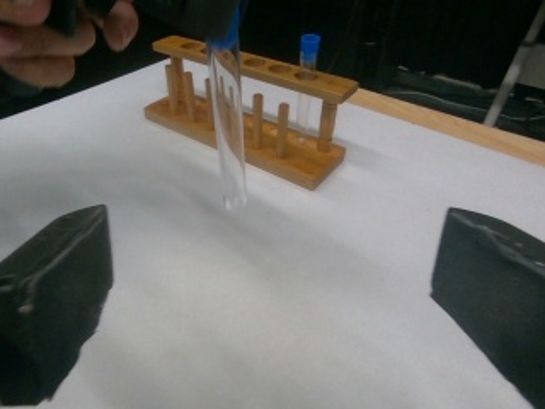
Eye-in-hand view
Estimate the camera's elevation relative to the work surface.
224 mm
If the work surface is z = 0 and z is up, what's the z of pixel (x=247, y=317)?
0 mm
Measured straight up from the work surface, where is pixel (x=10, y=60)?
159 mm
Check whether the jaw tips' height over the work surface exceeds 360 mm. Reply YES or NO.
NO
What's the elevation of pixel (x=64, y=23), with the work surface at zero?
174 mm
